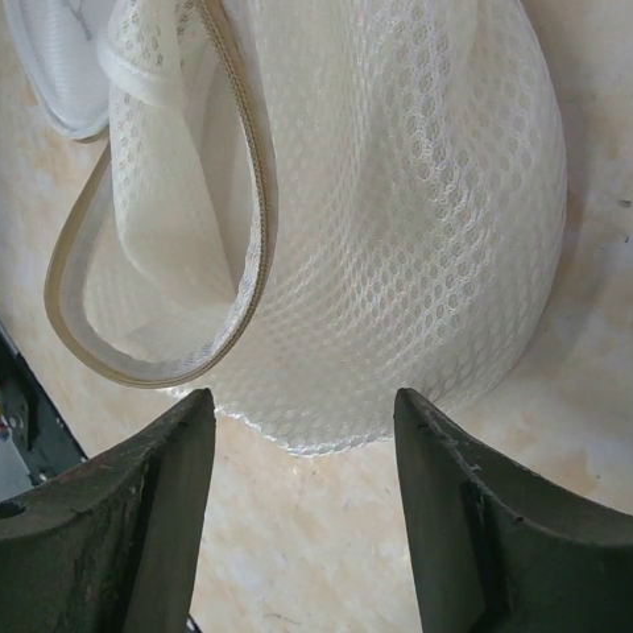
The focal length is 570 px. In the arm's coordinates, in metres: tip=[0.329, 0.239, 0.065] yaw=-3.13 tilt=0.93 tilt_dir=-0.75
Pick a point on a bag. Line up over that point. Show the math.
Bag: pixel (336, 135)
Spot straight below the gripper: (353, 378)
Offset right in the picture ≈ -0.009 m
Offset up in the picture ≈ 0.066 m
Picture right, in the arm's axes = (cos(yaw), sin(yaw)) = (cos(-3.13), sin(-3.13)) = (-1.000, -0.012)
Picture up, in the arm's axes = (-sin(yaw), cos(yaw)) = (0.012, -1.000)
Move = offset right × picture right + offset up × picture up = -0.009 × (-1.000, -0.012) + 0.066 × (0.012, -1.000) = (0.010, -0.066) m
Target = tip + move = (0.329, 0.239) + (0.010, -0.066) = (0.339, 0.173) m
Length of the move = √(0.010² + (-0.066)²) = 0.067 m
Already lined up (within 0.02 m)? 0.067 ≥ 0.02, so no
